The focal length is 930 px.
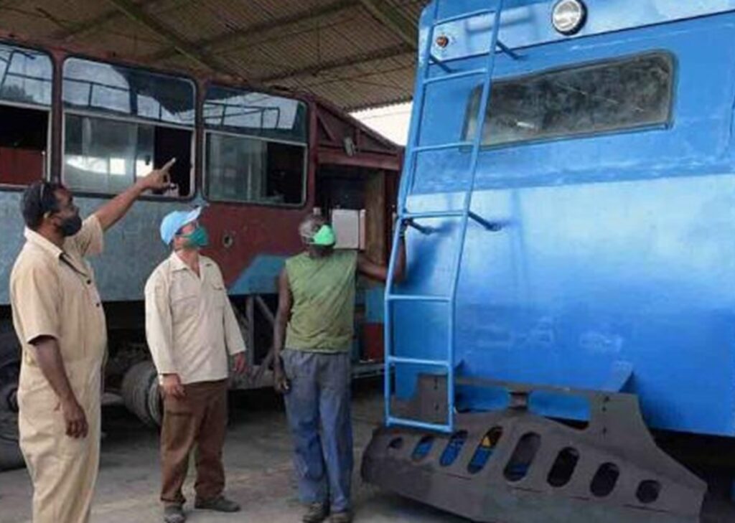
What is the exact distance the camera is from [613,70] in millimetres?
4445

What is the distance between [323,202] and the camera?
824cm

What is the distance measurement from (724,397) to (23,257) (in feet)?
9.44

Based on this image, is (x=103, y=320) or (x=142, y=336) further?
(x=142, y=336)

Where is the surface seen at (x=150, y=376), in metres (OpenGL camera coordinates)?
(-1.53, -0.81, -6.56)

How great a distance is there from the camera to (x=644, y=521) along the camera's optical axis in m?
3.88

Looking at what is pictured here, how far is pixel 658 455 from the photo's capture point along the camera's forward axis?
3.93 metres

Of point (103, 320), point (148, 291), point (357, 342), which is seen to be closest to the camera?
point (103, 320)

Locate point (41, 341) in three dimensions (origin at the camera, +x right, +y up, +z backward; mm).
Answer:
(-1215, -300, -3473)

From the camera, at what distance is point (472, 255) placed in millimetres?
4695

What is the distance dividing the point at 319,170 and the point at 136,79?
2028 millimetres

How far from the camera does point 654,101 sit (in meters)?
4.29

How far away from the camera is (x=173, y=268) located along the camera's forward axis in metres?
4.88

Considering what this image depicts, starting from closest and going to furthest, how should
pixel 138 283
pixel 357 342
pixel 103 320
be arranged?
pixel 103 320
pixel 138 283
pixel 357 342

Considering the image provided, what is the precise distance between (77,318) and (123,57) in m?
3.27

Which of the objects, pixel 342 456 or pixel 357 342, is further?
pixel 357 342

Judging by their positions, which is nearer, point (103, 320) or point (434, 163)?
point (103, 320)

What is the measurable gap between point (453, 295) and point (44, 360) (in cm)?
188

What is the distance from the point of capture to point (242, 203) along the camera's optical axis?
7145mm

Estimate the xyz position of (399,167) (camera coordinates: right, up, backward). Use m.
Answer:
(0.29, 0.87, -8.59)

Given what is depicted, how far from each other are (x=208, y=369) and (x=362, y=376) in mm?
3283

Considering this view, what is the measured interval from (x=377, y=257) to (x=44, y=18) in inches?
456

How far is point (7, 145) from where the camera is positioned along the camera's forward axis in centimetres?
588
